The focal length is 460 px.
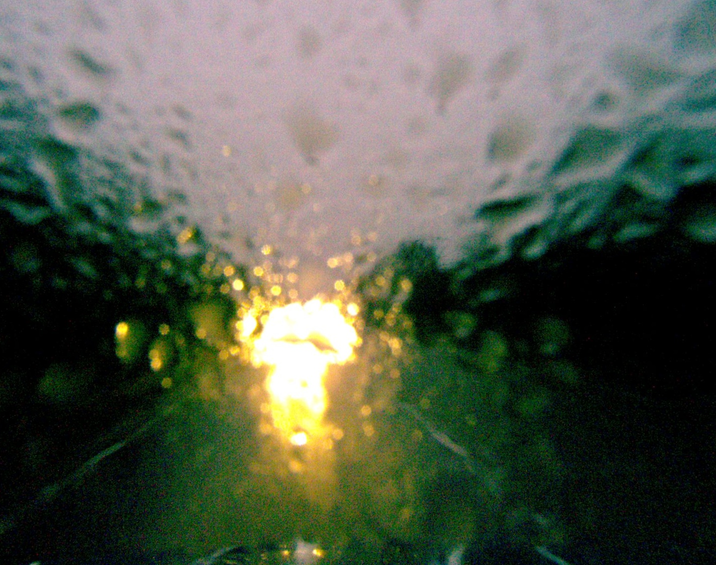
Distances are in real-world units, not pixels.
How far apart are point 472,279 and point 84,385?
25.1 meters

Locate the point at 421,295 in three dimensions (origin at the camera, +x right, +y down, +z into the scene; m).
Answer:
(5.79, 1.38, 44.99)

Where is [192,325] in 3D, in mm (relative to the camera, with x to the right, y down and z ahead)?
(-11044, 2846, 29103)

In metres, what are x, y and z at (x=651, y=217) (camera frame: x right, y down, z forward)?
(10.23, -2.21, 17.69)

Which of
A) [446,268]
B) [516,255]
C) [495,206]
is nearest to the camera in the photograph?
[516,255]

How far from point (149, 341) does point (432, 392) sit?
635 inches

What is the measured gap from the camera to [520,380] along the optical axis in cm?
1071

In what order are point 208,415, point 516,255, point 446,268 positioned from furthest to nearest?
1. point 446,268
2. point 516,255
3. point 208,415

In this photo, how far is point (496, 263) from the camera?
29172 millimetres

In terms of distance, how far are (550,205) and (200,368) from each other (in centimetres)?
1888

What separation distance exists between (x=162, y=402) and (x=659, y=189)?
57.3ft

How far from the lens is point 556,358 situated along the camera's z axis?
15559mm

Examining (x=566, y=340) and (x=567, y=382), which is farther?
(x=566, y=340)

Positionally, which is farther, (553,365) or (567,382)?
(553,365)

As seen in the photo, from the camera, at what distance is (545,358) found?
1578 cm

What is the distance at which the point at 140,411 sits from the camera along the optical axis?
7.67 metres

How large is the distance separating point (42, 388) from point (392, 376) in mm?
9508

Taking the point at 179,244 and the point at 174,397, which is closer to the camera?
the point at 174,397

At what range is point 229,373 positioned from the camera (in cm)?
1265

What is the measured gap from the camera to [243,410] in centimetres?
756

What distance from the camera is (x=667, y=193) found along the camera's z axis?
14627mm

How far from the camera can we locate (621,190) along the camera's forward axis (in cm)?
1851

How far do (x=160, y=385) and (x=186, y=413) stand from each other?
3.44 m
